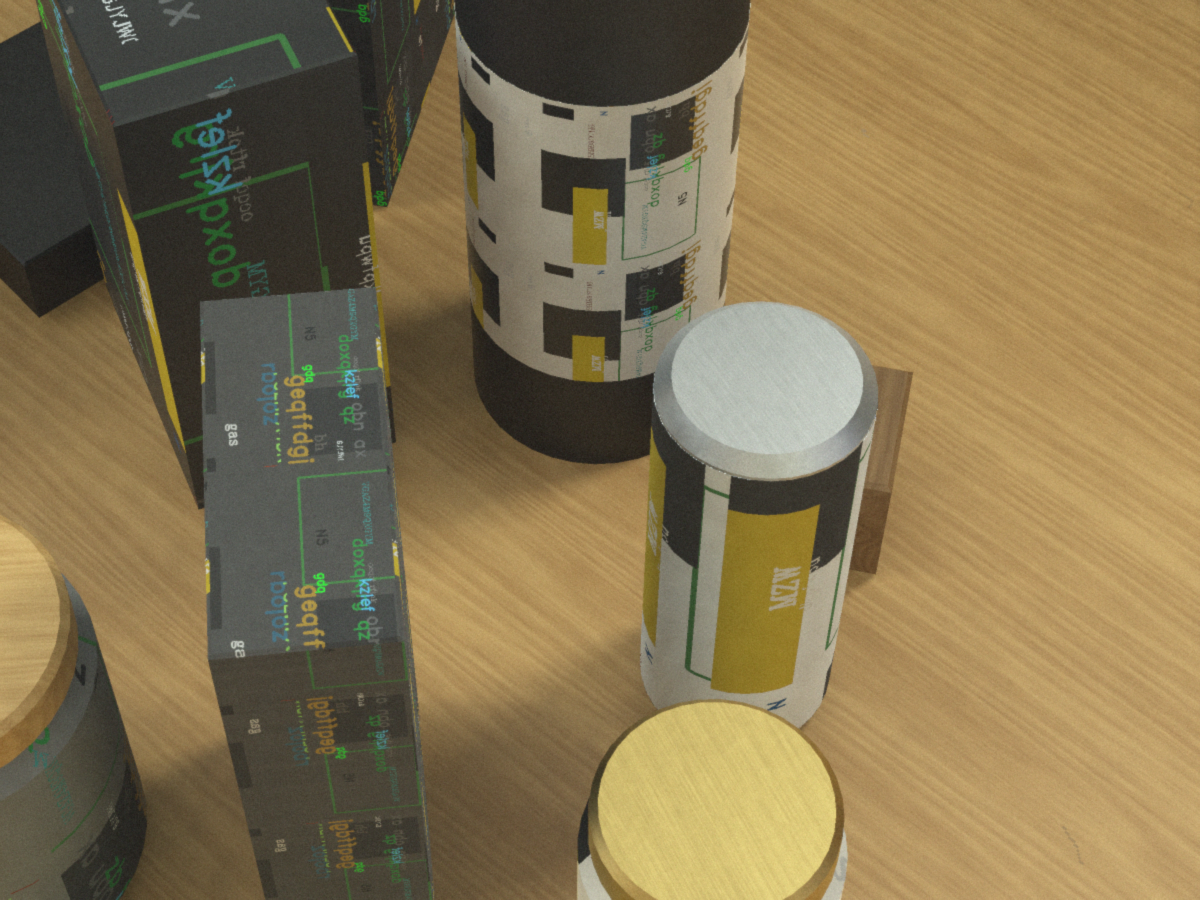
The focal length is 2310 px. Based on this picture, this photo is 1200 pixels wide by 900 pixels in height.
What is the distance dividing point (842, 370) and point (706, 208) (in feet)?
0.31

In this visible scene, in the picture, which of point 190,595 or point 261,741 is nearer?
point 261,741

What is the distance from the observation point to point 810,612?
58.4 centimetres

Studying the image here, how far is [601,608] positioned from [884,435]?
0.10 metres

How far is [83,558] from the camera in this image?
0.67m

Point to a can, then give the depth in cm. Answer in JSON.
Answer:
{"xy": [753, 506], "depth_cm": 53.9}

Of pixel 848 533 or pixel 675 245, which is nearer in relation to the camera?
pixel 848 533

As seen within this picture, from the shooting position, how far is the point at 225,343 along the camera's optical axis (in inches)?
19.31

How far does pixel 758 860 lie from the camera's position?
492mm

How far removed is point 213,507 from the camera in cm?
46.5

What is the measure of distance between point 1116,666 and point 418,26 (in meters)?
0.30

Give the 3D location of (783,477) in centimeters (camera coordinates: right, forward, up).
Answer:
(4.2, 53.0, -0.6)

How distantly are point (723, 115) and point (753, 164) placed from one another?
0.557ft

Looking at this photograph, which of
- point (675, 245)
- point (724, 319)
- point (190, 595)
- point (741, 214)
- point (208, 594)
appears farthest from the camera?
point (741, 214)

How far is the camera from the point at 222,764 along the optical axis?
63.1 centimetres

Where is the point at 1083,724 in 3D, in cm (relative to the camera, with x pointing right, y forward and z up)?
(13.4, 64.2, -7.6)

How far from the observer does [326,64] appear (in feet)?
1.86

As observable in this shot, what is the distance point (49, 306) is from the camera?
72.3cm
